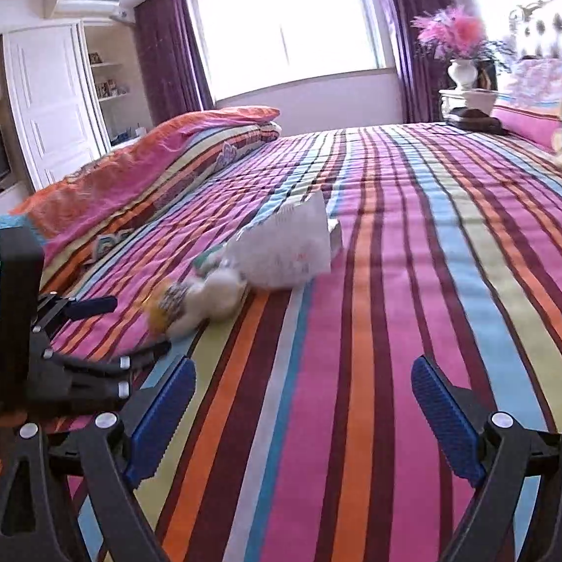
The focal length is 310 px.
distant one of the flower vase, the white plastic wrapper: flower vase
object width the white plastic wrapper (mm): 96
Euclidean the flower vase at column 462, row 69–the white plastic wrapper at column 281, row 253 (mm): 1845
